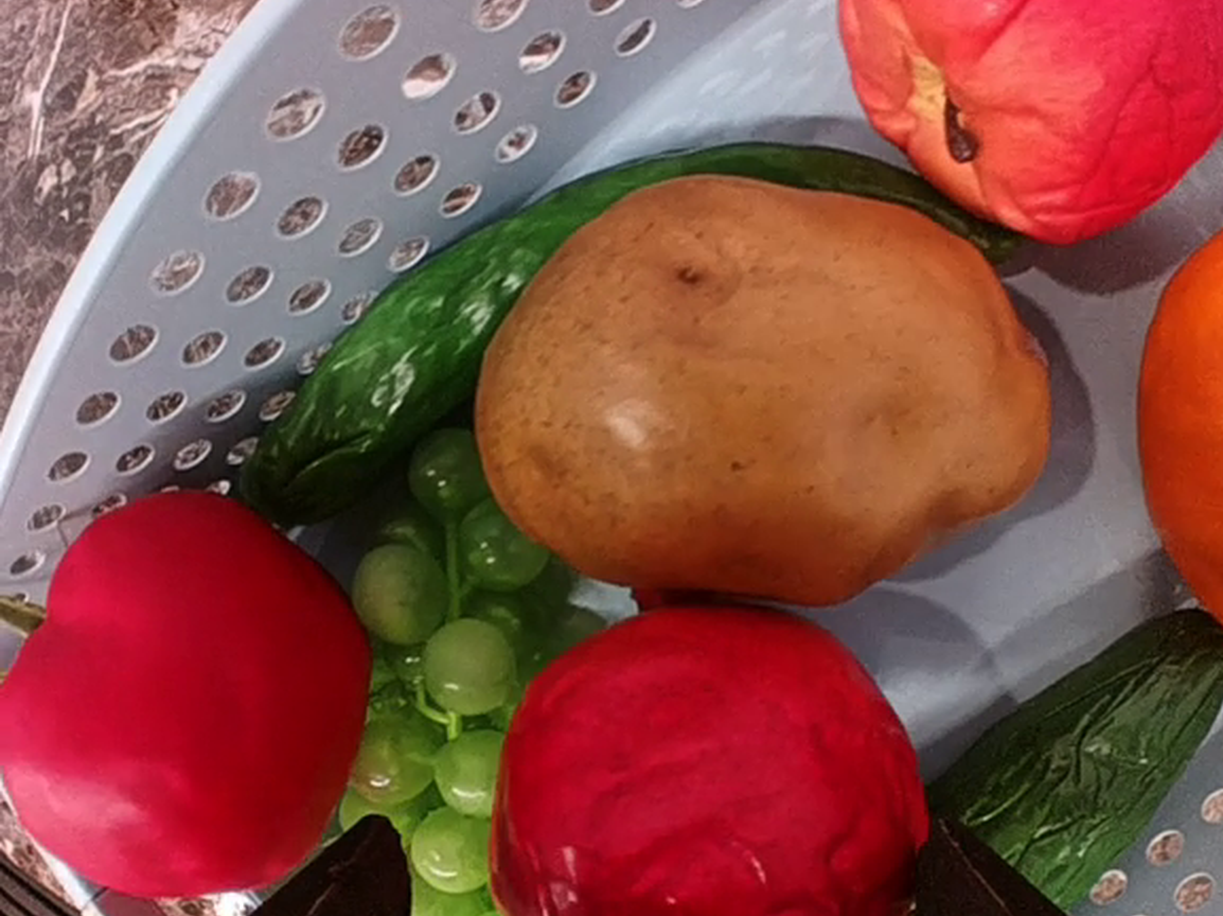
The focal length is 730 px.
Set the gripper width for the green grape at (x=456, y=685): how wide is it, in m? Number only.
0.017
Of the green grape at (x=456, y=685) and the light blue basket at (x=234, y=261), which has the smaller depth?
light blue basket
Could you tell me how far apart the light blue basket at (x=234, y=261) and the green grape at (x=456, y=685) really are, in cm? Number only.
8.1
